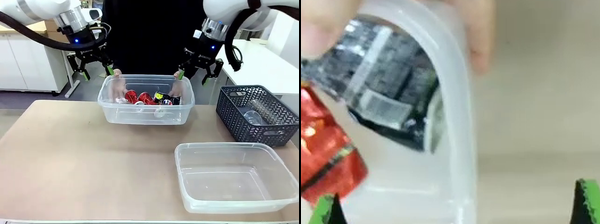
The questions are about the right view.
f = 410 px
Q: distance from the surface at (320, 117) to the black can seen at (377, 81)? Use metres. Roughly is fine.
A: 0.07
Q: Tell me the distance from the viewpoint to the surface at (379, 48). Use metres. Roughly is fine.
A: 0.22
Q: What is the distance between the camera and the black can seen at (377, 81)? Use metres. Roughly is fine.
A: 0.22
Q: the surface at (509, 206) or the surface at (580, 104) nearer to camera
A: surface at (580, 104)
Q: I want to know how far the surface at (532, 192) is from the camera. Use metres. Roughly is fine.
A: 0.41
Q: depth from camera for the surface at (532, 76)
Use metres. Roughly is fine.
A: 0.37
